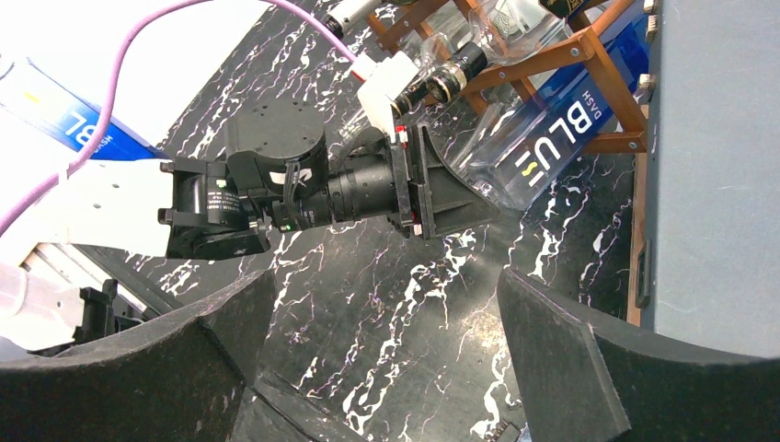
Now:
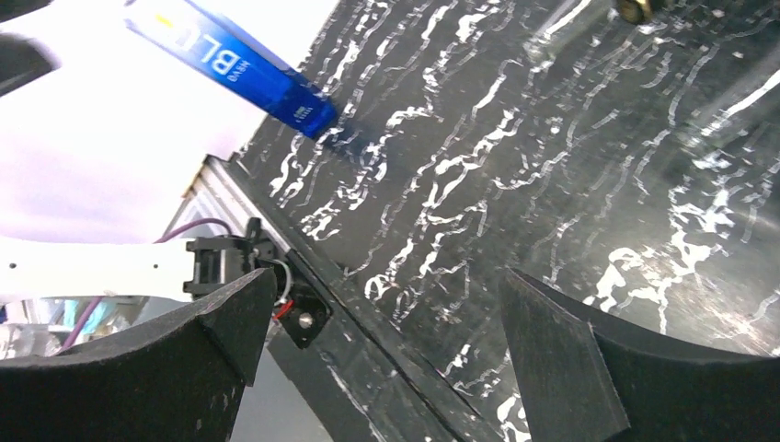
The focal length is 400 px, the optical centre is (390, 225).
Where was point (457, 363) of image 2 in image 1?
[308, 374]
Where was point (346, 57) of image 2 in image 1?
[203, 139]
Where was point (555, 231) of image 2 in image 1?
[373, 259]
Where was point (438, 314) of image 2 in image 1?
[290, 338]
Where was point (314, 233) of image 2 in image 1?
[172, 289]
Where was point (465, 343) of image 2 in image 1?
[314, 356]
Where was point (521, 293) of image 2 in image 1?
on the gripper
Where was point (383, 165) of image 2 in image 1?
hidden
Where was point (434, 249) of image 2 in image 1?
[285, 286]
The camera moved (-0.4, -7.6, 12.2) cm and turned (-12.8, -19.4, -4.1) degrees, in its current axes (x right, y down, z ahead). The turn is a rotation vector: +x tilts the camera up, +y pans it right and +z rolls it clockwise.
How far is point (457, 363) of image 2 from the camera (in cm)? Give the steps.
In image 1: (308, 374)
Lens distortion: small
Corrected for the turn = (308, 374) rotated by (12.8, 19.4, 4.1) degrees = (439, 276)
Disparity in y = 276 - 363 = -87 px
Pixels from centre = 276 - 225 = 51 px
Depth = (focal length · move down - pixels from centre · move ahead) / disparity = (400 · (-7.6) - 51 · 12.2) / (-87) = (-3040 - 622.2) / (-87) = -3662.2 / (-87) = 42.1 cm
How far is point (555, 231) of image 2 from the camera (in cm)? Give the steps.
In image 1: (373, 259)
Lens distortion: small
Corrected for the turn = (373, 259) rotated by (12.8, 19.4, 4.1) degrees = (514, 172)
Disparity in y = 172 - 231 = -59 px
Pixels from centre = 172 - 225 = -53 px
Depth = (focal length · move down - pixels from centre · move ahead) / disparity = (400 · (-7.6) - (-53) · 12.2) / (-59) = (-3040 - (-646.6)) / (-59) = -2393.4 / (-59) = 40.6 cm
